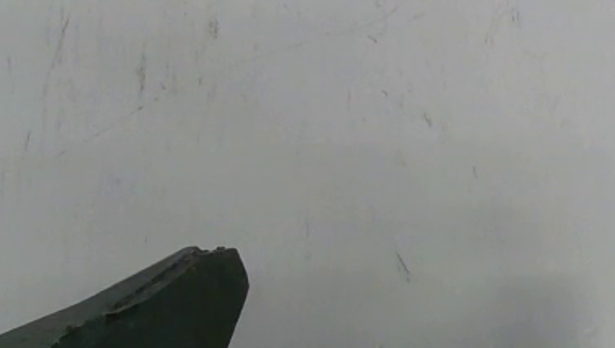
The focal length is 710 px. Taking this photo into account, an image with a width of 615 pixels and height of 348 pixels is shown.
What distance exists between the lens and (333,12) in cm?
25.1

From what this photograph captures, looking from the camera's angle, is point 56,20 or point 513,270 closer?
point 513,270

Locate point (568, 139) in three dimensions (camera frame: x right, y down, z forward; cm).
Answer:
(8.4, -1.1, 21.9)

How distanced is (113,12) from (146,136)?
0.051 m

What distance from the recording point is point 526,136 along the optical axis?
0.222 metres

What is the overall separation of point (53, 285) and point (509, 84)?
15.8cm

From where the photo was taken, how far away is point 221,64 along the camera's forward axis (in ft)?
0.826

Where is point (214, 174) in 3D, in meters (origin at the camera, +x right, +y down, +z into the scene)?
(-0.029, 0.000, 0.238)

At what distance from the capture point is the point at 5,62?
0.266 m

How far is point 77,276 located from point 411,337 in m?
0.105

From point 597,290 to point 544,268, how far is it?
0.017 m

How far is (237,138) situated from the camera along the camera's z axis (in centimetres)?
24.1

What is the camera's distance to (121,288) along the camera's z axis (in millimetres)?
122

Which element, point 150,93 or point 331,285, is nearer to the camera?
point 331,285

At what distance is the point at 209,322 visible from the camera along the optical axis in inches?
5.76

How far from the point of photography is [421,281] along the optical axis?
21.4cm

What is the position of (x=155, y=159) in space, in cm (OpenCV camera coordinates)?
(-4.8, -0.5, 24.3)

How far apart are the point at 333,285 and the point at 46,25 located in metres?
0.140

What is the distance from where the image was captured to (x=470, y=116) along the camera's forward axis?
228mm

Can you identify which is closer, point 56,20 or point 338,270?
point 338,270
